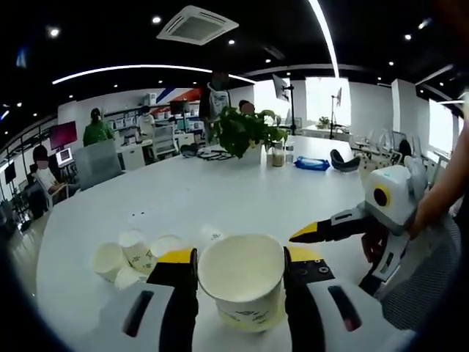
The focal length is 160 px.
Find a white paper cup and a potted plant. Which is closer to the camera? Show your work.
White paper cup: pixel (239, 271), depth ≈ 9.0 cm
Potted plant: pixel (239, 132), depth ≈ 66.1 cm
Comparison: 9.0 < 66.1
Answer: white paper cup
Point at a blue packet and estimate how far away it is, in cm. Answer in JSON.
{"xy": [303, 163], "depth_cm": 69.6}
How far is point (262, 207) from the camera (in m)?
0.426
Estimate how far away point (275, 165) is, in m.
0.754
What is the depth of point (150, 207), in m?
0.444
